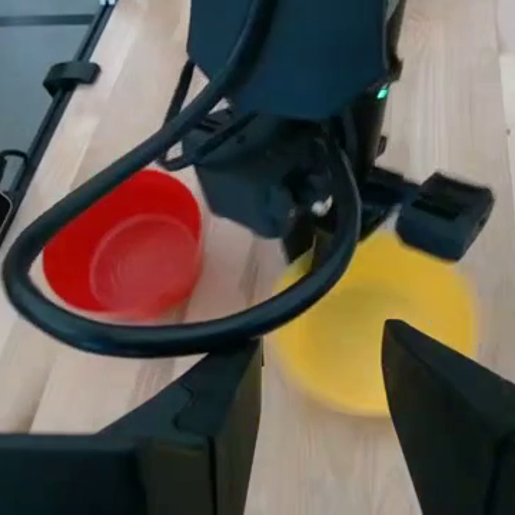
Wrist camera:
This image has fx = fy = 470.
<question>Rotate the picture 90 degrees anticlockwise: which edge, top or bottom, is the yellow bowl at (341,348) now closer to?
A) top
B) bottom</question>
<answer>A)</answer>
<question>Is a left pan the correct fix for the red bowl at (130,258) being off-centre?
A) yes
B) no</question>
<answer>A)</answer>
